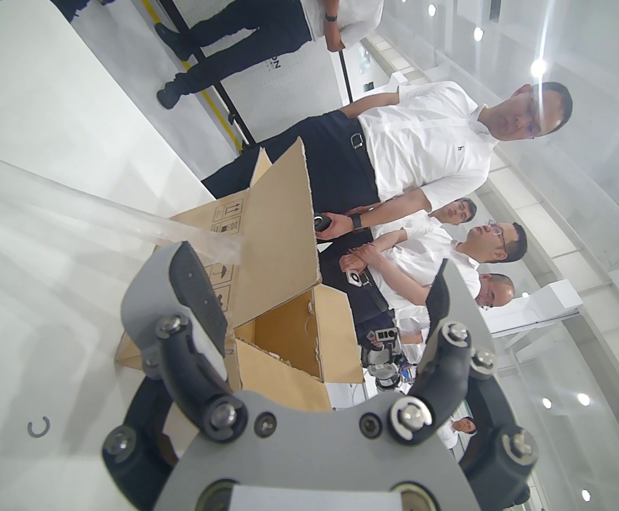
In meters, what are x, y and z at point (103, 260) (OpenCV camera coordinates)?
(-0.261, 0.006, 0.311)

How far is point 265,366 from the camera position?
0.286 meters

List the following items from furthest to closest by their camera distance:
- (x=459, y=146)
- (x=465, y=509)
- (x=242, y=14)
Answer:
(x=242, y=14)
(x=459, y=146)
(x=465, y=509)

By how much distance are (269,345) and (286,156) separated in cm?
40.9

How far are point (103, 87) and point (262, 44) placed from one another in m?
1.463

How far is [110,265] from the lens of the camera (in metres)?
0.317

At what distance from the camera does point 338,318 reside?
2.001ft

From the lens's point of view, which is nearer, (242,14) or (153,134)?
(153,134)

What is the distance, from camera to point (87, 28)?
1051 millimetres

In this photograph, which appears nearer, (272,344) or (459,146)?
(272,344)

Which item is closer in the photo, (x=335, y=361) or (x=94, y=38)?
(x=335, y=361)

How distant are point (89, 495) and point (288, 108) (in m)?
2.511

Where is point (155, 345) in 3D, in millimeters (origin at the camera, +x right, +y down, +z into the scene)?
(-50, 29, 81)

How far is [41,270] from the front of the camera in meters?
0.245

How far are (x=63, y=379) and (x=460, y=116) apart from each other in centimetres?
128.7

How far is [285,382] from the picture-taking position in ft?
1.030

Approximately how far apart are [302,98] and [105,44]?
142.6cm

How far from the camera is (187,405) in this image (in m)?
0.065

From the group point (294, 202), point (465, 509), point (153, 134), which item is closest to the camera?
point (465, 509)

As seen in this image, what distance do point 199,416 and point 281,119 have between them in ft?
8.382

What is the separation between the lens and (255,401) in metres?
0.064

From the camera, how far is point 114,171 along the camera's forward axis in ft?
1.159

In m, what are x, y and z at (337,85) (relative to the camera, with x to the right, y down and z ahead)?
(0.244, -1.478, 2.091)
